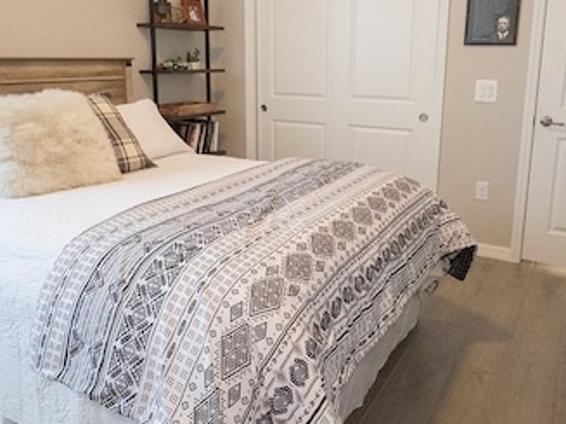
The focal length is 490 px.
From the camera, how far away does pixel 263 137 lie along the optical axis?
12.1 feet

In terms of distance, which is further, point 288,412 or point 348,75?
point 348,75

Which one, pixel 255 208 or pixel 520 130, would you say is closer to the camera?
pixel 255 208

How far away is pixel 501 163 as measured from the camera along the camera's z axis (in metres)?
2.87

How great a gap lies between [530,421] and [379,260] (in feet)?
2.62

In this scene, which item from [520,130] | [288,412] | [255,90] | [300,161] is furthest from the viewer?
[255,90]

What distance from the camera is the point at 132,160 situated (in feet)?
7.45

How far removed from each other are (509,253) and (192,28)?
2528mm

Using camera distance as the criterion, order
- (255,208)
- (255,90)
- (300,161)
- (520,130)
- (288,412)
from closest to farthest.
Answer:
(288,412) → (255,208) → (300,161) → (520,130) → (255,90)

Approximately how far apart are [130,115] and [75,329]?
61.8 inches

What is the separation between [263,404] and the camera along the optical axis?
107cm

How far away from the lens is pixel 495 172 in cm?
290

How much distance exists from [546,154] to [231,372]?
242cm

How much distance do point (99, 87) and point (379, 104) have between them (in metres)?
1.75

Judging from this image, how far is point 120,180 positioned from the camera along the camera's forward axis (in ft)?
6.77

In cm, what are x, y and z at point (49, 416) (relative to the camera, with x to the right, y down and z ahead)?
(-63, 55, 141)

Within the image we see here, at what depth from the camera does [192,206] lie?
164 centimetres

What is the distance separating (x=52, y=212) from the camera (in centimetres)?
165

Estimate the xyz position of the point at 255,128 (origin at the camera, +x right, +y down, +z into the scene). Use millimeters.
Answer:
(-210, -647, 3686)

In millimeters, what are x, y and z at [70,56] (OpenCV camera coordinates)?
(-1191, -879, 2681)

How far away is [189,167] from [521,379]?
1.67m

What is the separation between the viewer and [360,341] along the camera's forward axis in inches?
56.3
